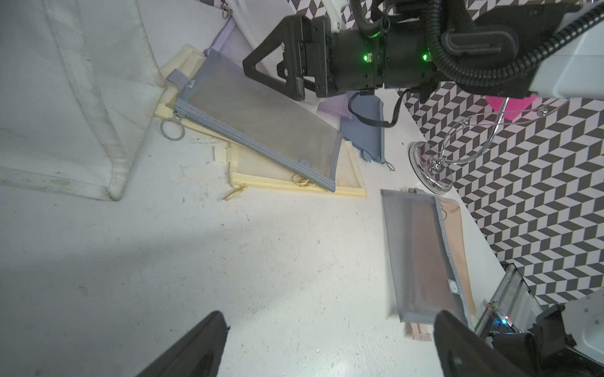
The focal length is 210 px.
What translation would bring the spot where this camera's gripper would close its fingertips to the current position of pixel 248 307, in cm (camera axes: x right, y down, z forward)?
(-6.9, 6.0, 12.8)

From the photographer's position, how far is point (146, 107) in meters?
0.24

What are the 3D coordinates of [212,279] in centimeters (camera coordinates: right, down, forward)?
(-10.4, 8.1, 21.9)

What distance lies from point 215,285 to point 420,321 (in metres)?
0.27

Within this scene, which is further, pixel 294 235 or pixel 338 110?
pixel 338 110

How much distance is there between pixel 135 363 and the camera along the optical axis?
167 millimetres

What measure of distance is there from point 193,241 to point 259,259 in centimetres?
7.3

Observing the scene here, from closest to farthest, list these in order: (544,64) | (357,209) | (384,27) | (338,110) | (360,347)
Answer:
(544,64), (384,27), (360,347), (357,209), (338,110)

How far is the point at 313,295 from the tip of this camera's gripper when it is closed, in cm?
18.3

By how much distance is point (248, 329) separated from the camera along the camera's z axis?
215 mm

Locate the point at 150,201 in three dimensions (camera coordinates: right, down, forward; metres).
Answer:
(-0.171, 0.006, 0.221)

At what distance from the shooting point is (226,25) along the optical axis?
393mm

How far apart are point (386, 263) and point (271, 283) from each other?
0.652ft

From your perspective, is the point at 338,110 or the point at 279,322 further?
the point at 338,110

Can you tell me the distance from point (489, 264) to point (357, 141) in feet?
1.45

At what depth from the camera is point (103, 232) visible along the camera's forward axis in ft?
0.63

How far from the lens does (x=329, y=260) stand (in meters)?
0.30

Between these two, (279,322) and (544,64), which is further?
(279,322)

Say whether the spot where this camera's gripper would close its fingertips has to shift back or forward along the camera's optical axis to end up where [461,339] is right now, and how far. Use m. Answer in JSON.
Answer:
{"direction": "back", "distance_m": 0.023}

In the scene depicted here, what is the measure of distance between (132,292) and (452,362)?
23.6 cm

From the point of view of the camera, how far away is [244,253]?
24.6cm

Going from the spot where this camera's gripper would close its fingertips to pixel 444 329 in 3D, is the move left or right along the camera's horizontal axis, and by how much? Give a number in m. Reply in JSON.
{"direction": "right", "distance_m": 0.051}

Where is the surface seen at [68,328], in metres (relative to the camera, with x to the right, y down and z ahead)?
(-0.185, 0.093, 0.159)

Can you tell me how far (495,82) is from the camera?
0.17 m

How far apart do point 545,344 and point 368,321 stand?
0.799 ft

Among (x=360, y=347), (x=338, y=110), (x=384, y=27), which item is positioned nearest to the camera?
(x=384, y=27)

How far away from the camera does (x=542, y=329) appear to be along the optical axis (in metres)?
0.30
